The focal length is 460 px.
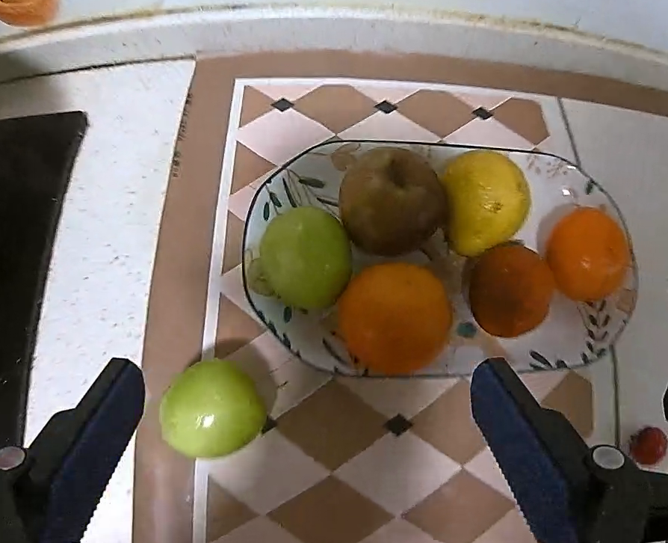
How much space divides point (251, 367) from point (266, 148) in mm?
163

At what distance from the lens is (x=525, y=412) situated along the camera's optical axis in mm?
89

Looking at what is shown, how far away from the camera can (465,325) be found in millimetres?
292

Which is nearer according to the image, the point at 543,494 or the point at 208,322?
the point at 543,494

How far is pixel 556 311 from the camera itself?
0.971 feet

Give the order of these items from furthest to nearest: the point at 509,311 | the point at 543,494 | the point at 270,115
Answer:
the point at 270,115 > the point at 509,311 > the point at 543,494

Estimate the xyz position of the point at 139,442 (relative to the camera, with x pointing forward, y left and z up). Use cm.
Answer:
(26.5, 12.4, -11.3)

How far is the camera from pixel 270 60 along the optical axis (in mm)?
366

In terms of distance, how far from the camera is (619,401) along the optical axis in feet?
0.932

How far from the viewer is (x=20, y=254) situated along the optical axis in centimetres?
29.6

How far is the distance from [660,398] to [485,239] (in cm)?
20.5

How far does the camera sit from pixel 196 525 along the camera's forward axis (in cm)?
25.1

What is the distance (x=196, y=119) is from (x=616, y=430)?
0.405 m

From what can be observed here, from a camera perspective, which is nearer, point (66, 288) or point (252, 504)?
point (252, 504)

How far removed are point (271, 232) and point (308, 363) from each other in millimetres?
78

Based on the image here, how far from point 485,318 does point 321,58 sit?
0.256m

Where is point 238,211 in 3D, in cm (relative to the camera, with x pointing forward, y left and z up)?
(31.9, 6.8, 4.2)

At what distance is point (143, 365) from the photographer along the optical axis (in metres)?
0.281

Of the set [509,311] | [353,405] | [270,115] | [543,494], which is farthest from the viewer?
[270,115]

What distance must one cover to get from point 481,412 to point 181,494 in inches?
8.88

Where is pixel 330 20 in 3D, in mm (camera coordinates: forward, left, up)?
(336, 0, 204)

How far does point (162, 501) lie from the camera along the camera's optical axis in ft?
0.833

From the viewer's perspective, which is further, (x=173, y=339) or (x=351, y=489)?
(x=173, y=339)
